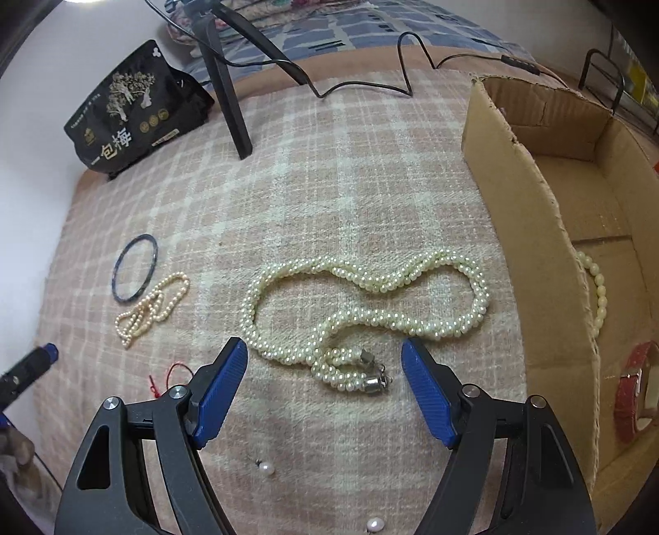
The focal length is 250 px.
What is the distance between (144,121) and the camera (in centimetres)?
22.5

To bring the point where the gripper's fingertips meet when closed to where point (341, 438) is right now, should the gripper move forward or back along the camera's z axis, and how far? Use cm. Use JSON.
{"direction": "back", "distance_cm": 2.5}

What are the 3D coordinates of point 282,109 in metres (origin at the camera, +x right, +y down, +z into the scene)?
(-0.043, -0.168, 0.219)

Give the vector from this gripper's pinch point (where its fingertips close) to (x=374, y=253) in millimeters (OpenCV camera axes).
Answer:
(26, -48, 8)

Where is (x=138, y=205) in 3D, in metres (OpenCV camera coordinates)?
(-0.213, -0.078, 0.224)

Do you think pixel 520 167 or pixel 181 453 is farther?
pixel 520 167

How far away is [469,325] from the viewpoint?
0.109 meters

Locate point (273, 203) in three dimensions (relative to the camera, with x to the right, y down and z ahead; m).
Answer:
(-0.035, -0.048, 0.168)

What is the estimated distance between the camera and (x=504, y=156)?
0.282ft

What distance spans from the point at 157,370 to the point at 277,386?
0.096m

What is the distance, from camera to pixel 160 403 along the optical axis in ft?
0.202

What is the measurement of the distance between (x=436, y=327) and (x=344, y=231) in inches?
2.94

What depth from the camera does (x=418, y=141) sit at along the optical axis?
0.163 meters

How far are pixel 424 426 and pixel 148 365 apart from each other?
18.4cm

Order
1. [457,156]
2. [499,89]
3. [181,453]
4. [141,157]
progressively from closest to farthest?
[181,453] → [499,89] → [457,156] → [141,157]

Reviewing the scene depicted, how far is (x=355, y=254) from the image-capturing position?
5.50 inches

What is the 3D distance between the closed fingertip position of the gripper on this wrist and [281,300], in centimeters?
3.5

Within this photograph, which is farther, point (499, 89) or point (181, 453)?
point (499, 89)

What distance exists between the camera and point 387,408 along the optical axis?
10.6 cm

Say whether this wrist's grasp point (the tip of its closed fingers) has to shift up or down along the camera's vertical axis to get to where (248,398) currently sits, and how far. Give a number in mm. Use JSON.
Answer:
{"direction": "down", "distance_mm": 32}

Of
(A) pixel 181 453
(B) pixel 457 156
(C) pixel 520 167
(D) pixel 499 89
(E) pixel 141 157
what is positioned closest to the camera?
(A) pixel 181 453

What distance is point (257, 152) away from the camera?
0.197 meters

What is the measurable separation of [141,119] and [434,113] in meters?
0.348

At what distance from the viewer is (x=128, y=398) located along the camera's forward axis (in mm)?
138

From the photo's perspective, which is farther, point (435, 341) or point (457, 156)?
point (457, 156)

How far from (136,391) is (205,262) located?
119 millimetres

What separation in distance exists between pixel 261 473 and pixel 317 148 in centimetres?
22.3
